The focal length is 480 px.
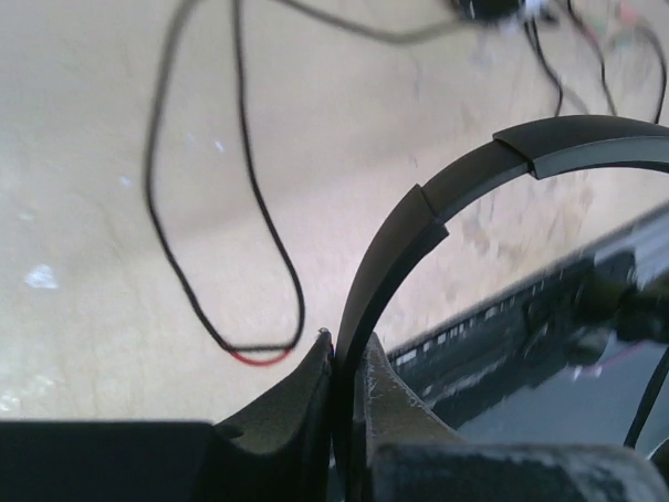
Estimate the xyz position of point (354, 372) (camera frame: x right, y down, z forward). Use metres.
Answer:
(0.005, 0.028, 0.111)

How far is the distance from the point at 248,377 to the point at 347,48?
11.53 inches

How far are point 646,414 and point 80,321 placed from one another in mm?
742

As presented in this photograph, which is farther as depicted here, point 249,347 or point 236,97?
point 249,347

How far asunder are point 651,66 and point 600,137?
0.629 meters

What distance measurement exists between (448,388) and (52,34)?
0.454m

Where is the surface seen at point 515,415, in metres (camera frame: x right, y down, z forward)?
(0.220, 0.199, 0.552)

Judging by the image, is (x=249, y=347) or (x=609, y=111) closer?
(x=249, y=347)

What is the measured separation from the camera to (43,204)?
335 millimetres

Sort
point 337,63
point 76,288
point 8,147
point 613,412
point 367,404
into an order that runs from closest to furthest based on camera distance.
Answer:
point 367,404
point 8,147
point 76,288
point 337,63
point 613,412

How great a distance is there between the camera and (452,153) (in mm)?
467

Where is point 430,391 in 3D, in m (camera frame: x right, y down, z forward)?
(0.103, 0.149, 0.492)

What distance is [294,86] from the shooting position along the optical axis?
1.286 feet

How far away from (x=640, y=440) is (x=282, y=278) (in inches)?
25.09

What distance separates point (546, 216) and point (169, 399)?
436 mm

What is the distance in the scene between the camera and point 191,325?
0.387 metres

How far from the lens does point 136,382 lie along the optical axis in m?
0.376

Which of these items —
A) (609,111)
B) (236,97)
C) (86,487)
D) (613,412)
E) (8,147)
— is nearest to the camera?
(86,487)

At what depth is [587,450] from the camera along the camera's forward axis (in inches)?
1.34

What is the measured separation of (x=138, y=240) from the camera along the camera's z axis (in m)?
0.362

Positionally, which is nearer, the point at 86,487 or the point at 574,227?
the point at 86,487

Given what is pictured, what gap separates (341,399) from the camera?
0.317ft

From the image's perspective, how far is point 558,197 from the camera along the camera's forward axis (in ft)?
1.767
